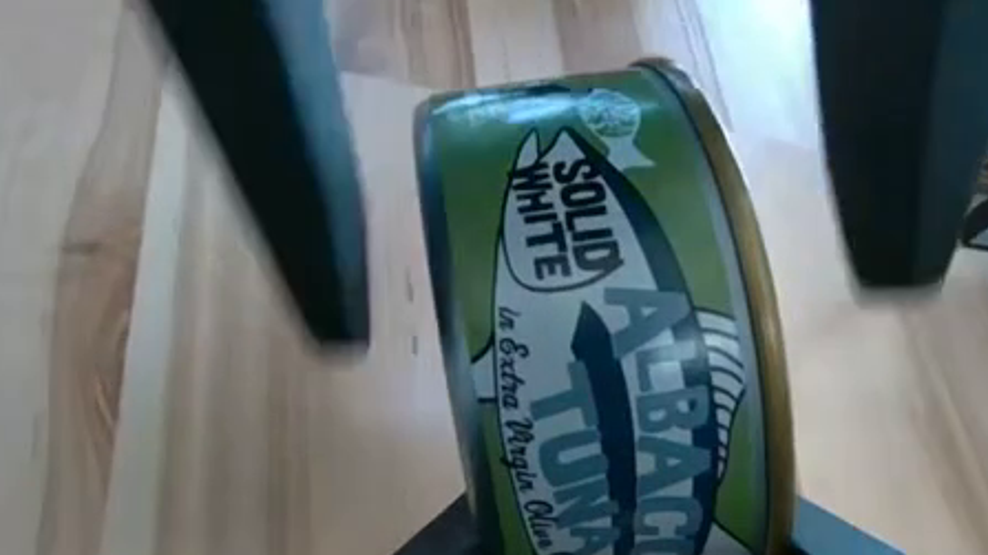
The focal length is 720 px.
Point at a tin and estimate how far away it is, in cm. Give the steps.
Pixel: (608, 310)
Edges: (450, 384), (779, 329)
Size in the image = √((779 - 450)² + (384 - 329)²) = 334 px
True size ≈ 3.4 cm
Distance from the camera = focal length · true size / size in the image = 720 · 3.4 / 334 = 7.3 cm
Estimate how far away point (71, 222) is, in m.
0.165
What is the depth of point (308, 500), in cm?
15.8
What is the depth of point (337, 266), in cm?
6.2
